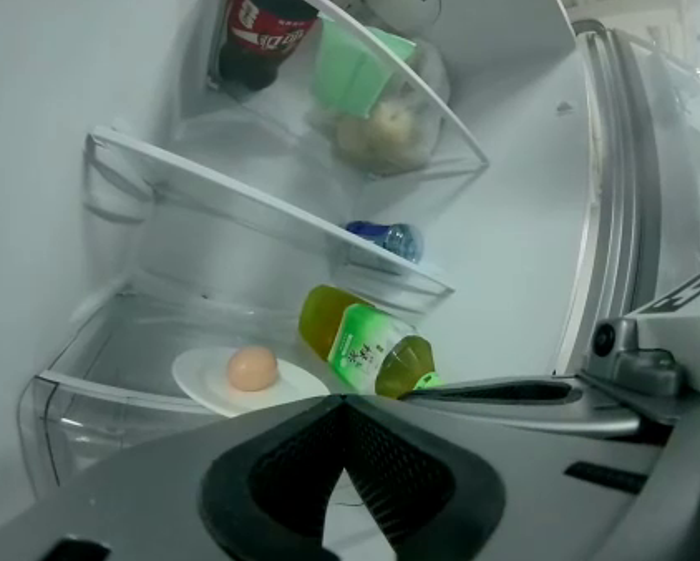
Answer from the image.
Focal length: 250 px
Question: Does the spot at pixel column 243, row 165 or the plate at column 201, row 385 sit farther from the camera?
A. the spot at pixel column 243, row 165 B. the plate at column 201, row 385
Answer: A

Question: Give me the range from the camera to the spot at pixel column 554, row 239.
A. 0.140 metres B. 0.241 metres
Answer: B

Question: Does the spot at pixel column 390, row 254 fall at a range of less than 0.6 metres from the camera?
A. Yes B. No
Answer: A

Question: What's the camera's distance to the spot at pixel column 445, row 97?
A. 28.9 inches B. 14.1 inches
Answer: B

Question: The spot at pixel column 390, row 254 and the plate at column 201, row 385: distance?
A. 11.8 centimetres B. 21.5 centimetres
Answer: B

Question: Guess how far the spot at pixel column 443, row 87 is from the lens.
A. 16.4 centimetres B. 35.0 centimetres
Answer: B

